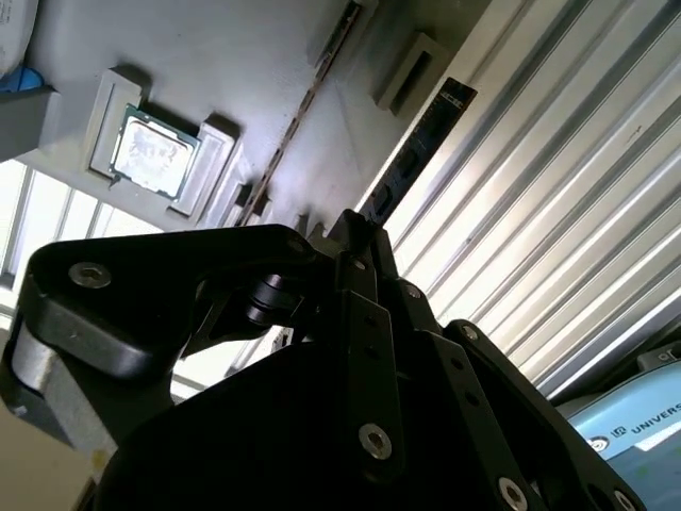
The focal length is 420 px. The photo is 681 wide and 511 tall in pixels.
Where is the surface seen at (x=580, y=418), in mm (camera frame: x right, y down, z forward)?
(164, 112, 284)

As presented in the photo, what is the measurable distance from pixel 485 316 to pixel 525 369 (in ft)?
0.202

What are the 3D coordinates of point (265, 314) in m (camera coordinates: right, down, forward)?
(-0.019, 0.015, 0.107)

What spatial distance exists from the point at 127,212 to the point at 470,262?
0.205 m

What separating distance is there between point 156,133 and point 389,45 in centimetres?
12.0

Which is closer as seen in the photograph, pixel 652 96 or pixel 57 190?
pixel 652 96

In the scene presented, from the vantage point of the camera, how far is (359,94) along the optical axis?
207 millimetres

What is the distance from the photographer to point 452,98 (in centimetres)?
13.0

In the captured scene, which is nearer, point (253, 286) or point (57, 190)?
point (253, 286)

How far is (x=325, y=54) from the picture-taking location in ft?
0.645

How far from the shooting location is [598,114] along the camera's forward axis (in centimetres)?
21.7

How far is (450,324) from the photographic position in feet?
0.387

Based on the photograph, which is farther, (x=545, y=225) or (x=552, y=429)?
(x=545, y=225)

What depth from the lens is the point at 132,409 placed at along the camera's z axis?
0.217 feet

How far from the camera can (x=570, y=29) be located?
198mm

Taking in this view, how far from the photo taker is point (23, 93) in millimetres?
189

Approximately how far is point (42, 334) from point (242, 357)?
241 millimetres

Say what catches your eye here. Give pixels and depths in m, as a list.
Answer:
- table (553, 213): 0.245 m
